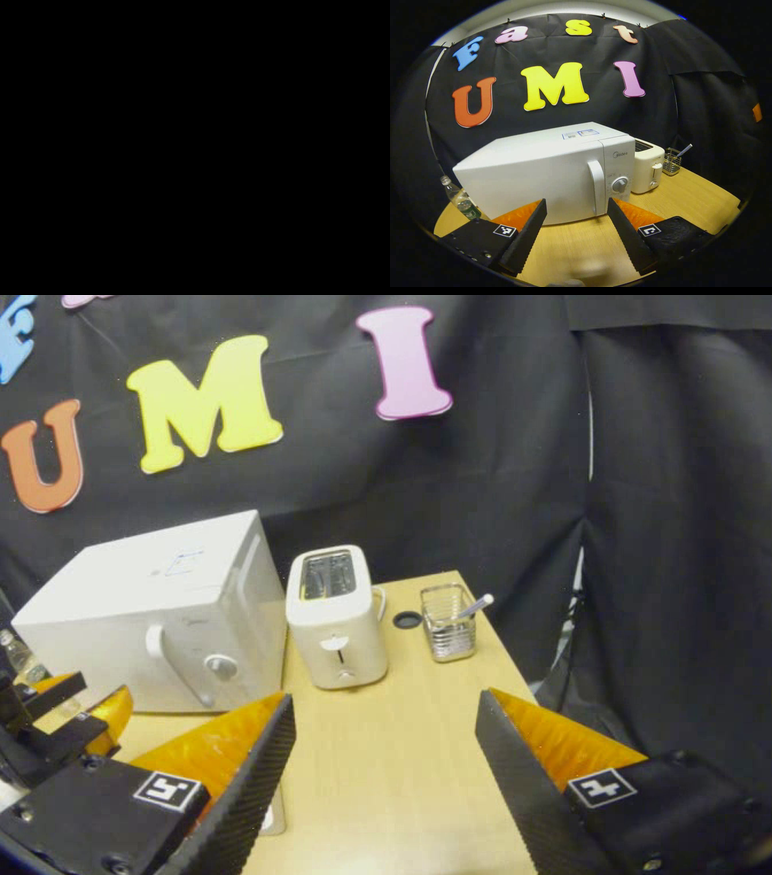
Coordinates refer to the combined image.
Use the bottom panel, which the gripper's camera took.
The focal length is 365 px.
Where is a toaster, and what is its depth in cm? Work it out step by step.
Pixel: (335, 616)
Opposite edges: (287, 621), (381, 614)
Size in pixels = √((381 - 287)² + (621 - 614)²) = 94 px
Actual size ≈ 12.9 cm
Depth = focal length × actual size / size in pixels = 365 × 12.9 / 94 = 50.1 cm
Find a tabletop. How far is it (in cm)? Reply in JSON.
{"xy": [390, 802], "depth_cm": 34.4}
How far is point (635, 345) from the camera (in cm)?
48.7
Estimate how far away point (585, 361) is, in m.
0.66
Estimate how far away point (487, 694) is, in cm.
13.2
